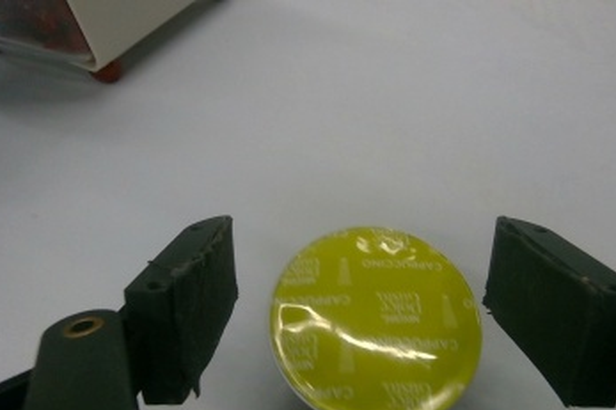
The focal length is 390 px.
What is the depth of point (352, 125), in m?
0.200
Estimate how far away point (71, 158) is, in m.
0.185
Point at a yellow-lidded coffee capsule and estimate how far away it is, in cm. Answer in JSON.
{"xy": [375, 323], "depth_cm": 9.5}
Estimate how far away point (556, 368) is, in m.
0.073
